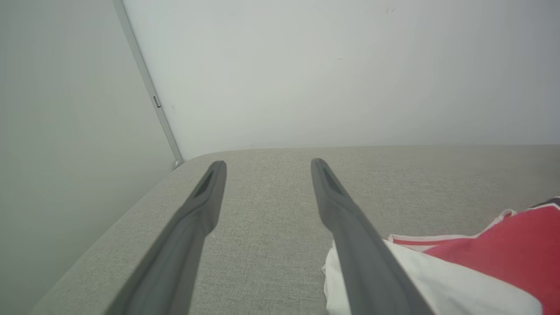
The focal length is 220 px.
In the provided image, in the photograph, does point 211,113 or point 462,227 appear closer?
point 462,227

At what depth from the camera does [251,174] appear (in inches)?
15.47

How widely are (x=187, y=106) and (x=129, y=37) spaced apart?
23.6cm

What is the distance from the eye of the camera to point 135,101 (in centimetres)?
59.3

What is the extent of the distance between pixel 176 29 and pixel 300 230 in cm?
60.8

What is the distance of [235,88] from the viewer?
61.2 centimetres

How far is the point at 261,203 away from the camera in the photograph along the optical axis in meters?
0.312

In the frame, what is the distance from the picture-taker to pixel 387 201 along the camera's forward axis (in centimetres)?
27.9

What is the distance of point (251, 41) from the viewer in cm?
54.7

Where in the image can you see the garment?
(503,249)

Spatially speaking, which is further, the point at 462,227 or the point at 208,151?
the point at 208,151

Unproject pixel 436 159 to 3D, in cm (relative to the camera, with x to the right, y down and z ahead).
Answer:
(26.7, 1.5, 35.7)

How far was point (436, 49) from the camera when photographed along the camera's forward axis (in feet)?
1.557

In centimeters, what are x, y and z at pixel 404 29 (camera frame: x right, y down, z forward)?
(28.3, -27.5, 47.2)

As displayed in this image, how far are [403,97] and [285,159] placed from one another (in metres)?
0.354

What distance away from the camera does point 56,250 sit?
15.35 inches

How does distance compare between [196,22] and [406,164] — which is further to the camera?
[196,22]

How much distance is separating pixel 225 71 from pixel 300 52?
213 mm
